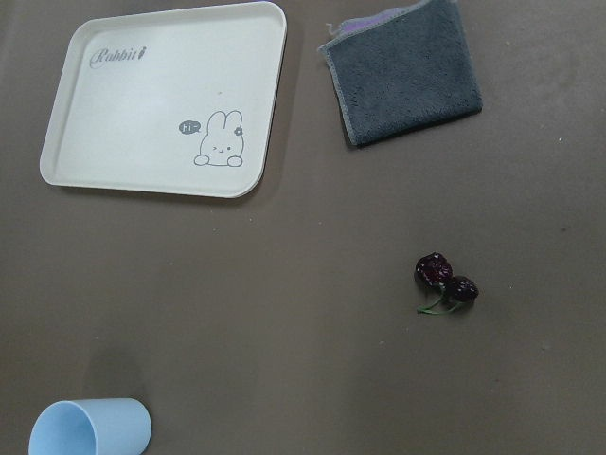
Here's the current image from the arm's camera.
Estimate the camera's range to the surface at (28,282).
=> 52.8 cm
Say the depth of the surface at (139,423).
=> 41.7 cm
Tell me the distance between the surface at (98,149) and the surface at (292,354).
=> 34.3 cm
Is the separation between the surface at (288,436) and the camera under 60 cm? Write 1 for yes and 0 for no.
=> 1
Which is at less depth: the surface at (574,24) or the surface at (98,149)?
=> The surface at (574,24)
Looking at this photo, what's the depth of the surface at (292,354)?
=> 40.4 cm
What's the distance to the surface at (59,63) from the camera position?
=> 58.8 cm
